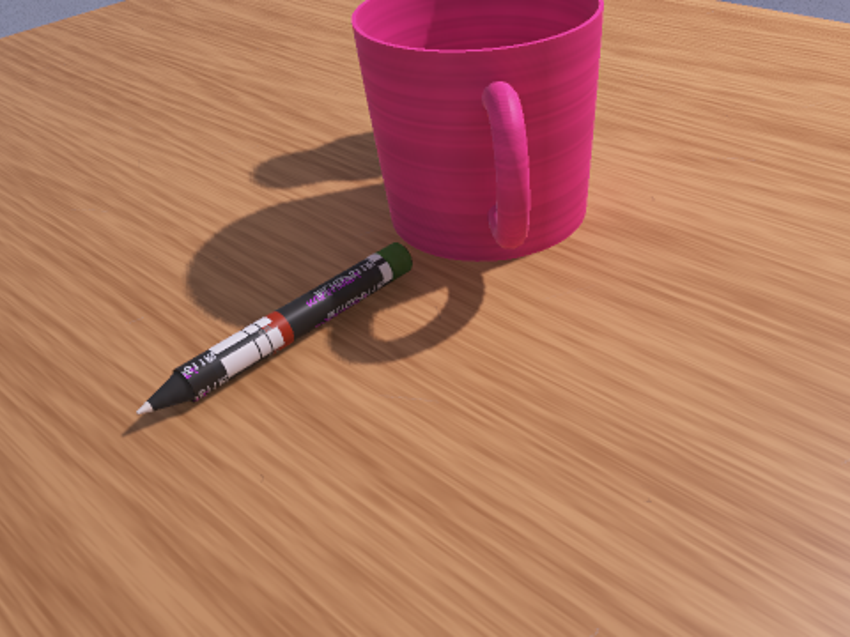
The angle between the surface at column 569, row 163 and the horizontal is 86 degrees.
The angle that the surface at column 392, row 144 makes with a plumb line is 4 degrees.
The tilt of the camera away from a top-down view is 54 degrees.
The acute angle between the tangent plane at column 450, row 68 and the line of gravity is 3 degrees.
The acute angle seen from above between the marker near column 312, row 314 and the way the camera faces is 49 degrees.
